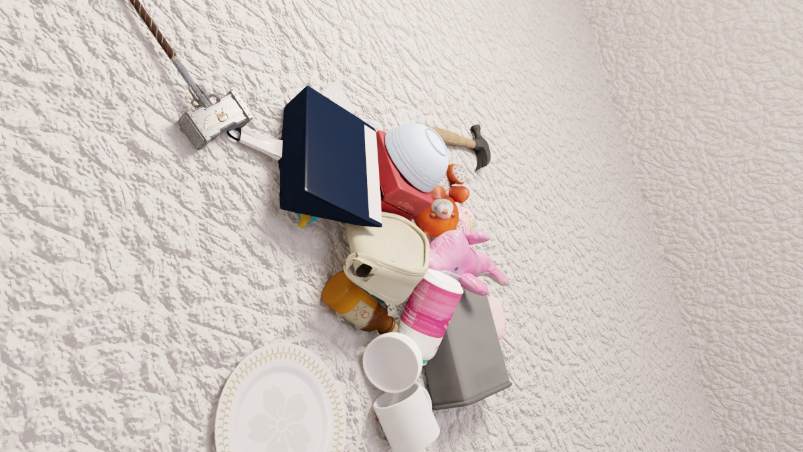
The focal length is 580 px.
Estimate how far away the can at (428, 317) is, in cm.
107.9
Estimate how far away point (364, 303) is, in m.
0.993
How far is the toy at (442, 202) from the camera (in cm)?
126.5
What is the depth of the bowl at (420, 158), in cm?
115.3
